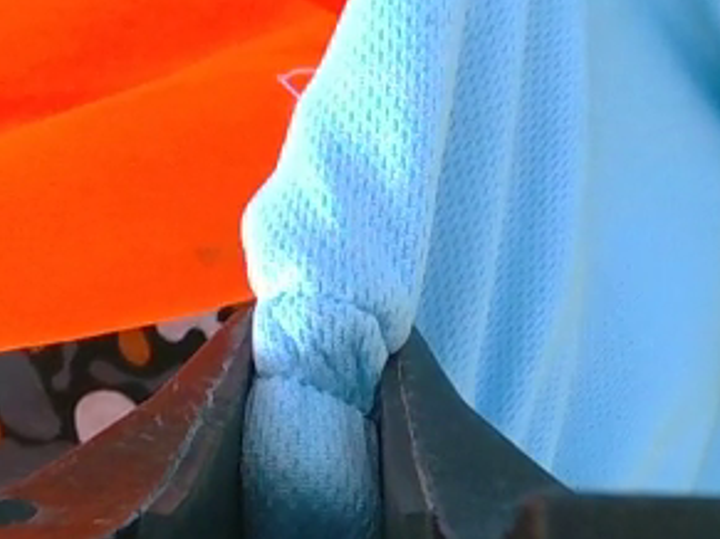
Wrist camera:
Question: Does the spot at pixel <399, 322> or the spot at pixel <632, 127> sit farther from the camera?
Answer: spot at pixel <632, 127>

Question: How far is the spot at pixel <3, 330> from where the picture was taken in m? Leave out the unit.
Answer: 0.231

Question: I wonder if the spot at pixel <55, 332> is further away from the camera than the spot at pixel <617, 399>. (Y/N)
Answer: Y

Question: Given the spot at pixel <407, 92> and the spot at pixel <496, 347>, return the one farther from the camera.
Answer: spot at pixel <496, 347>

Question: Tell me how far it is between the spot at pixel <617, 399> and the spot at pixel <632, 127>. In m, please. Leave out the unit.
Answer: 0.055

